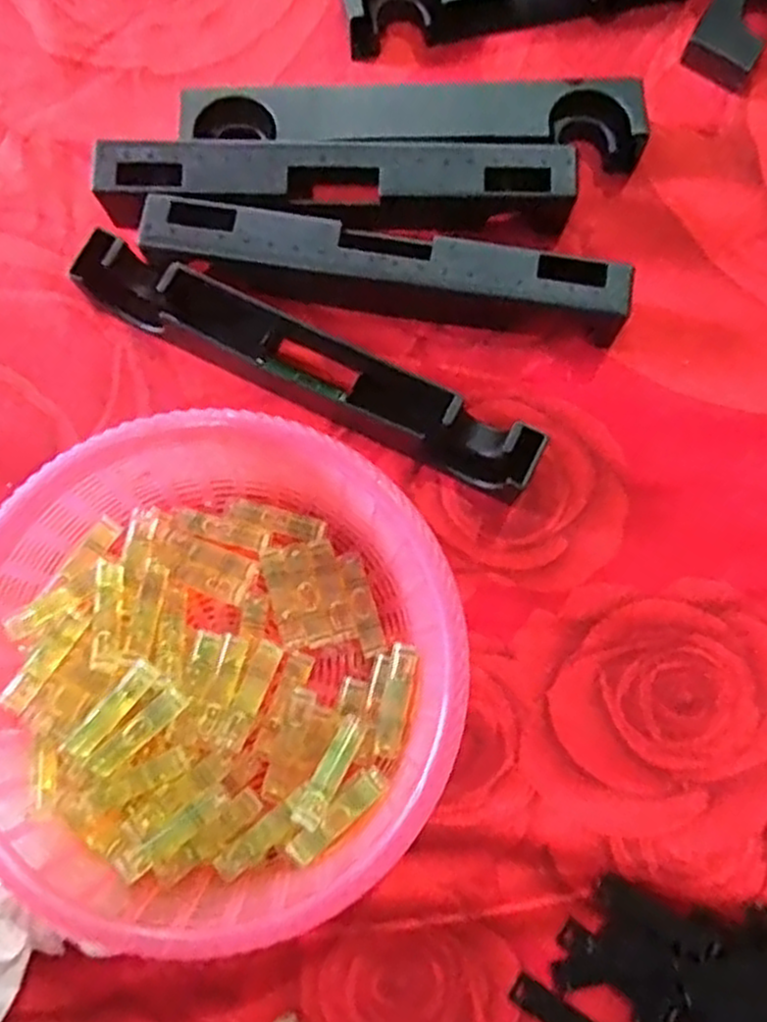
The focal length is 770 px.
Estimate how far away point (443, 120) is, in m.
0.319
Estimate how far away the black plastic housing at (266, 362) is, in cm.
30.8
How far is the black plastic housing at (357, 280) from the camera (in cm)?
31.5
